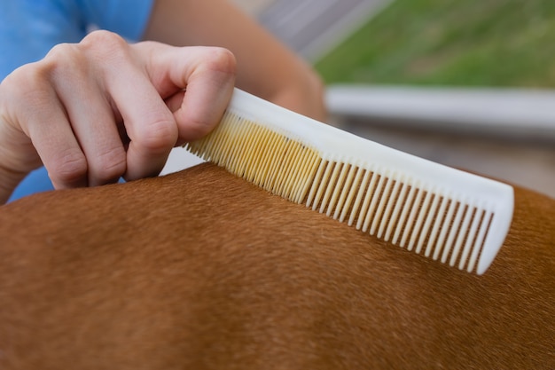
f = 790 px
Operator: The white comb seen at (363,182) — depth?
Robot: About 330 mm from the camera.
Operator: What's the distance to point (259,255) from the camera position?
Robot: 312 mm.
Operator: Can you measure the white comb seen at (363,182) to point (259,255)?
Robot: ~55 mm
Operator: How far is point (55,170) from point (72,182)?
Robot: Roughly 11 mm.
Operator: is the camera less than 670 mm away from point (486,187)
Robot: Yes.
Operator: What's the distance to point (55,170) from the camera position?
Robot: I'd say 337 mm.
